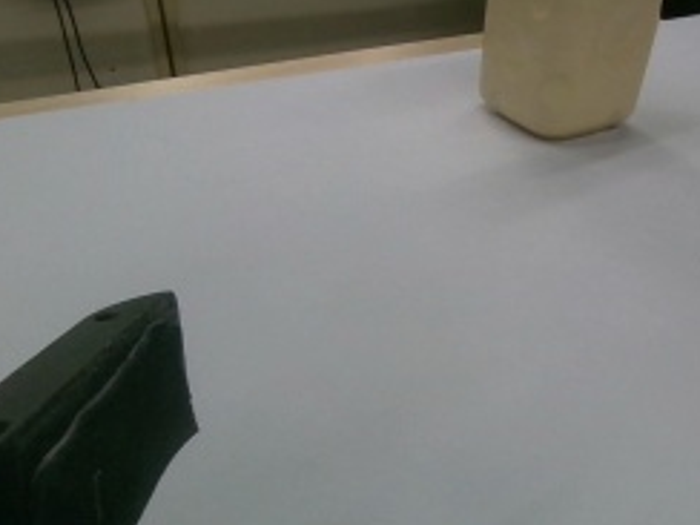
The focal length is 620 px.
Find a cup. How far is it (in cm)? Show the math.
Position in the image: (575, 30)
Endpoints: (486, 23), (652, 41)
Apparent size = sqrt((652 - 486)^2 + (41 - 23)^2) = 167 px
True size ≈ 9.6 cm
Depth = focal length * true size / apparent size = 620 * 9.6 / 167 = 35.6 cm
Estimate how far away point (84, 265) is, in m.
0.259
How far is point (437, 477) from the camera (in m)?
0.182
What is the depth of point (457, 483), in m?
0.180
